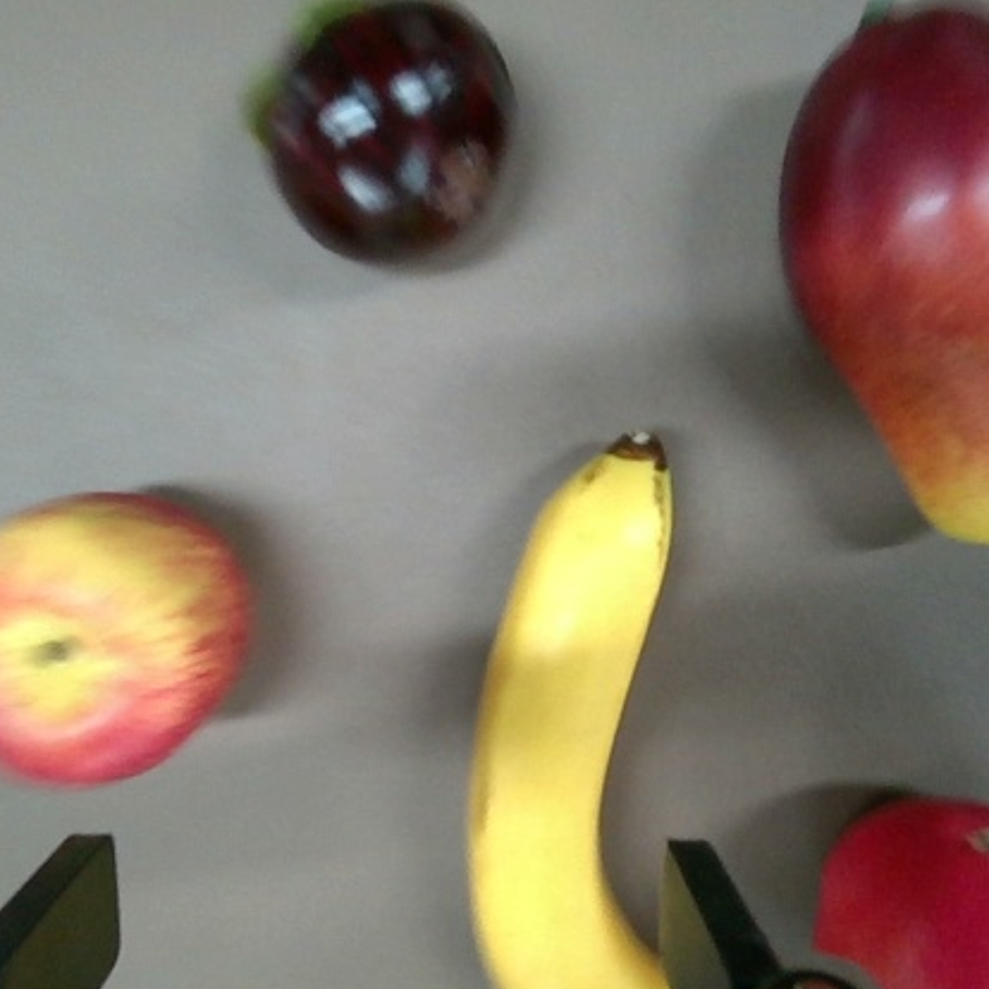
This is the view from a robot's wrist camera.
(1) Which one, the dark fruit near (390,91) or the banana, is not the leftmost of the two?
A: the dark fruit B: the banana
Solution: B
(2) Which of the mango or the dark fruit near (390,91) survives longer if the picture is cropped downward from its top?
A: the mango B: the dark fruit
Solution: A
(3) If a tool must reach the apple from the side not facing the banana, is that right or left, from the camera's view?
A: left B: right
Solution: A
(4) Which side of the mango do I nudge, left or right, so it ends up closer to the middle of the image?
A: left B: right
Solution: B
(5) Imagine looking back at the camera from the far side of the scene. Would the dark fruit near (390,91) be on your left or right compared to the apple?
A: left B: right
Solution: A
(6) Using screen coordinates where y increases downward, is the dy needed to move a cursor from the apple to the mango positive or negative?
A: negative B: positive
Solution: A
